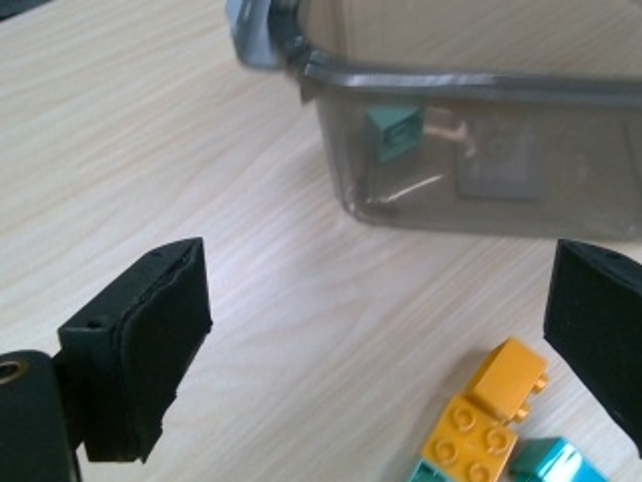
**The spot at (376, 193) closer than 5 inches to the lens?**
no

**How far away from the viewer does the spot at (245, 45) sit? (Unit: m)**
0.173 metres

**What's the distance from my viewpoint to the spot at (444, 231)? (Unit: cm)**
25.2 centimetres

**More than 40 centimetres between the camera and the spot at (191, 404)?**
no

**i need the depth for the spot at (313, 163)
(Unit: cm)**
27.9 centimetres

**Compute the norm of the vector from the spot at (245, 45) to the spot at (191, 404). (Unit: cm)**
17.0 centimetres

